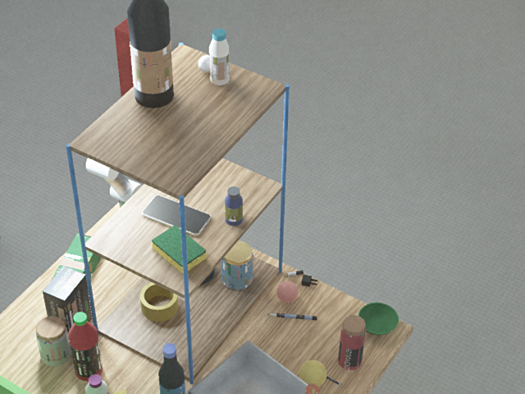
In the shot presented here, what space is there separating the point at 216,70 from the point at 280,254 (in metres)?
0.632

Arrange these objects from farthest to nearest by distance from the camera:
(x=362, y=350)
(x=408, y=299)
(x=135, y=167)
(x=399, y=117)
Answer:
1. (x=399, y=117)
2. (x=408, y=299)
3. (x=362, y=350)
4. (x=135, y=167)

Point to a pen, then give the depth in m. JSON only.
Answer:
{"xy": [294, 316], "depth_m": 2.815}

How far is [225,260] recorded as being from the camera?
281.3cm

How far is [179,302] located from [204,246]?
337mm

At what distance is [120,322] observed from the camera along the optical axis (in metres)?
2.789

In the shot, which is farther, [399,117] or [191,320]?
[399,117]

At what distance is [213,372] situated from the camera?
8.574 feet

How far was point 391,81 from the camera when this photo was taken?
4.873m

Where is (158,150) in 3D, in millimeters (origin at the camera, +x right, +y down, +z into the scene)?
(-221, -99, 2322)

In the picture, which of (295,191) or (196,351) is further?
(295,191)

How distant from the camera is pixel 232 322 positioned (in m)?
2.795

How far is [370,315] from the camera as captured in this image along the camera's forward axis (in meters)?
2.824

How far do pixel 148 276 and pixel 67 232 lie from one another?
69.75 inches

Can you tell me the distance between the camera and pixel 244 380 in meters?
2.679

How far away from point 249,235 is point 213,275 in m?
1.292

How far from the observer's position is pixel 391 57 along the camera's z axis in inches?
196.89

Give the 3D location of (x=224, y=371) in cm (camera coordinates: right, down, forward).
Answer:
(-9.3, 42.5, 265.6)
